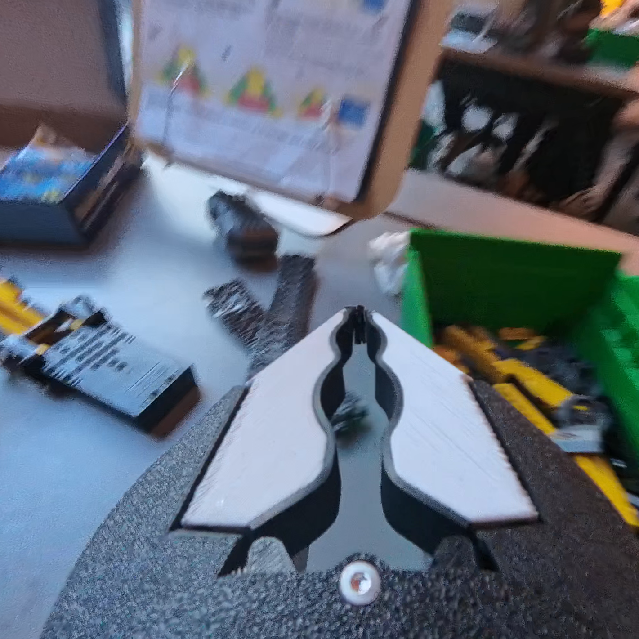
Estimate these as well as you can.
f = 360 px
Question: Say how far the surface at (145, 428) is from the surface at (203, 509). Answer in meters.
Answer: 0.249

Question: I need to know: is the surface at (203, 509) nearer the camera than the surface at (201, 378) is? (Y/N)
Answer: Y.

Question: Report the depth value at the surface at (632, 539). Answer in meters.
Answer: 0.052

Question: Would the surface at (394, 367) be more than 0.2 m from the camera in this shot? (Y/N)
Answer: N.

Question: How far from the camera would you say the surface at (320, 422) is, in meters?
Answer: 0.083

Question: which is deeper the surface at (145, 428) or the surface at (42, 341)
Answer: surface at (42, 341)

